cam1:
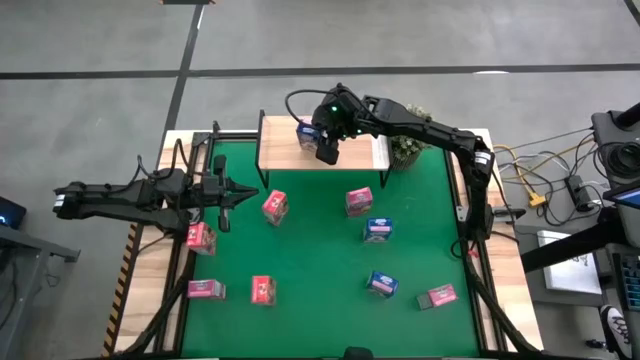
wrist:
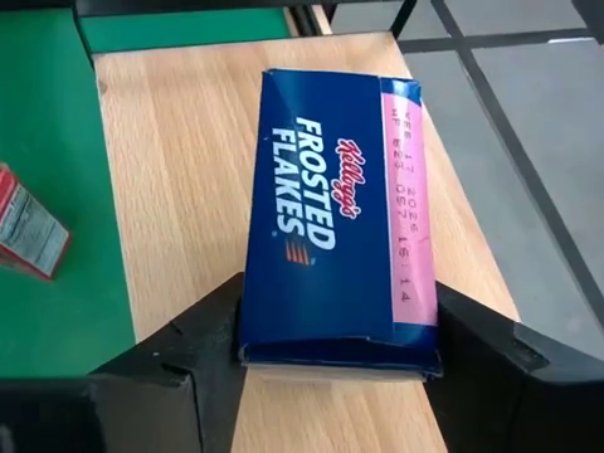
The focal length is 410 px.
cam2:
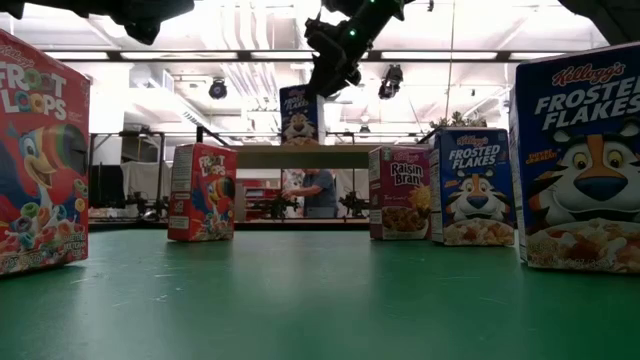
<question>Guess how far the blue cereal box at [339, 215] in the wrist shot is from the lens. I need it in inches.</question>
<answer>about 3.4 inches</answer>
